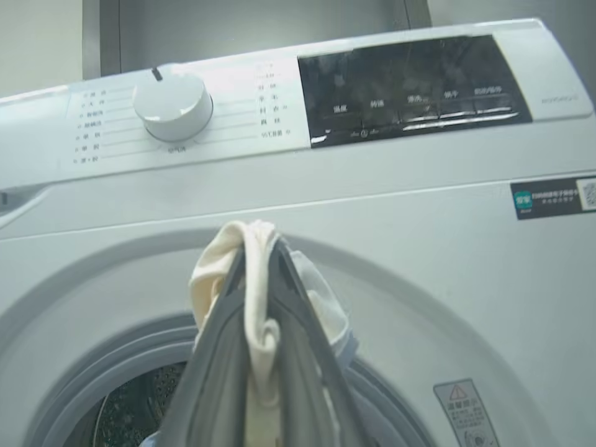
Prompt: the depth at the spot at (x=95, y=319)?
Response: 20.1 cm

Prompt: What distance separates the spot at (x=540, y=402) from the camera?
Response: 18.7 cm

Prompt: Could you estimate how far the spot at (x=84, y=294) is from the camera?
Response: 20.3 cm

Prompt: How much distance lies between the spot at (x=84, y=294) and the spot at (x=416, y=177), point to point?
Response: 24.6 cm

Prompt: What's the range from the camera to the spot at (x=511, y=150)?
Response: 21.4 cm

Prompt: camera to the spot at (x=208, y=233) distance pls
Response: 20.5 cm

